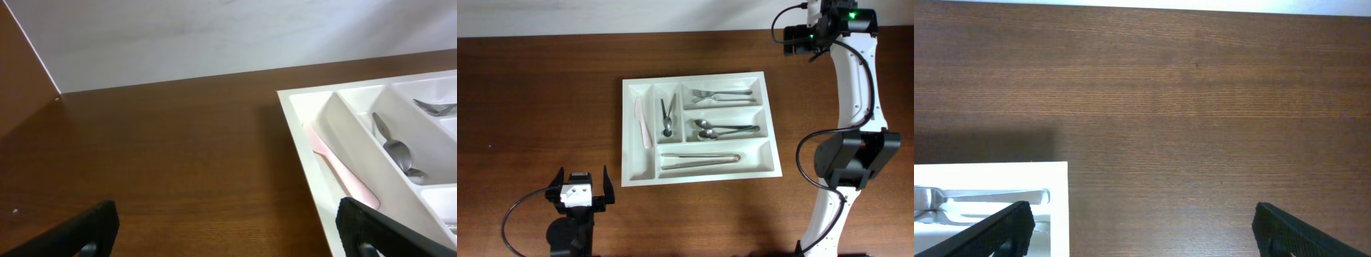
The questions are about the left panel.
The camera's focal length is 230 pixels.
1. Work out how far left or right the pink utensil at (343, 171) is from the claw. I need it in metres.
Right: 0.150 metres
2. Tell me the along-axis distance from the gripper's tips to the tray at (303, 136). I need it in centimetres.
20.4 centimetres
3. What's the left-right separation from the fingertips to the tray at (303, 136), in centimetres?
Right: 10.0 centimetres
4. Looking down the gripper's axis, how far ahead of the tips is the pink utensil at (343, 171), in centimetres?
17.7 centimetres
